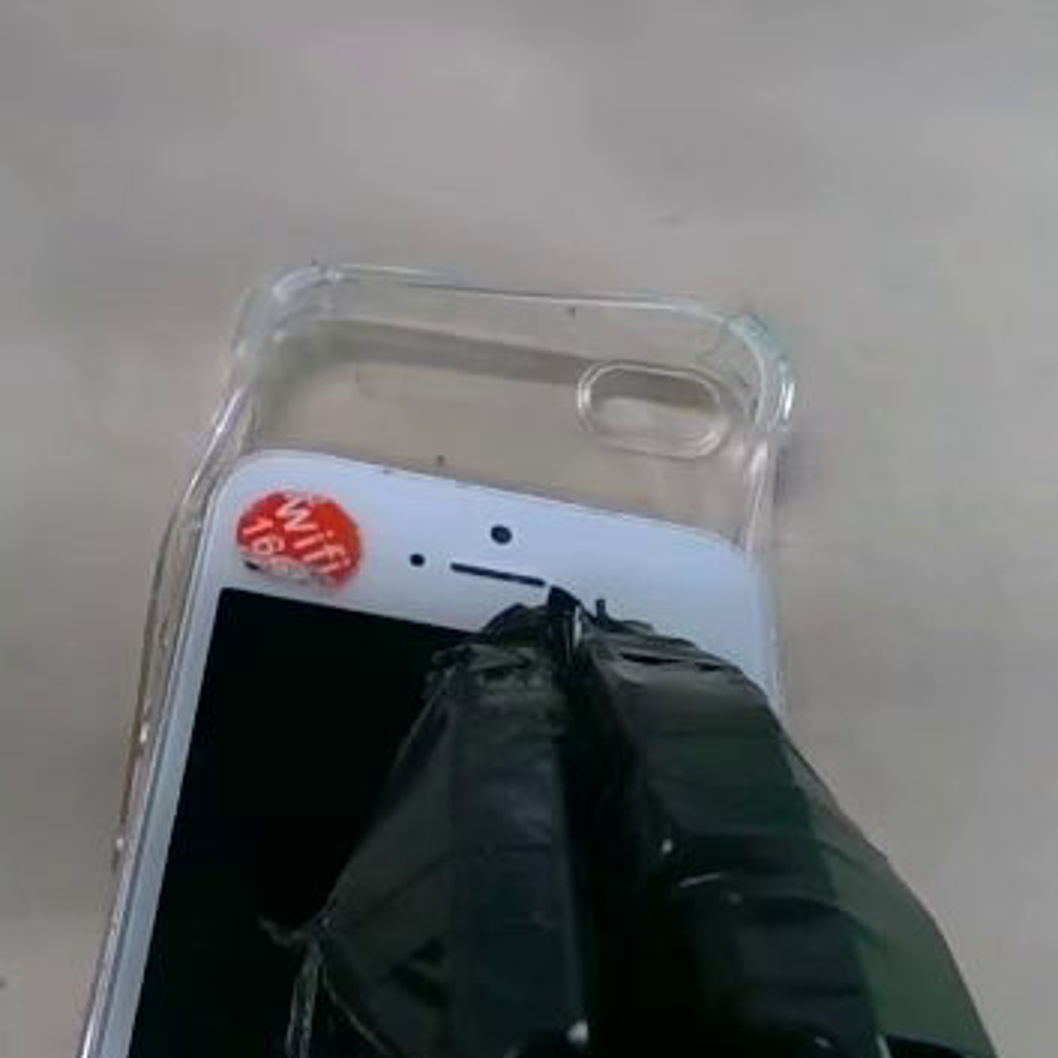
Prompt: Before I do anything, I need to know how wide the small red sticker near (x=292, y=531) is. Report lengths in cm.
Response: 1.1 cm

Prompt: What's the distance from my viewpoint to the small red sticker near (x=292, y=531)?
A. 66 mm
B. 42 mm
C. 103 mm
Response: C

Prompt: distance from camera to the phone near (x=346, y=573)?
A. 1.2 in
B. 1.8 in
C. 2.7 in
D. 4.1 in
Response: D

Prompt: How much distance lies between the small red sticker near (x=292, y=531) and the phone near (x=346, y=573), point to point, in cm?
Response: 0.6 cm

